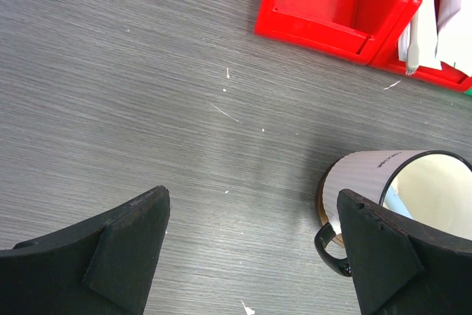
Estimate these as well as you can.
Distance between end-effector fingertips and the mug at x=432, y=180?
162 millimeters

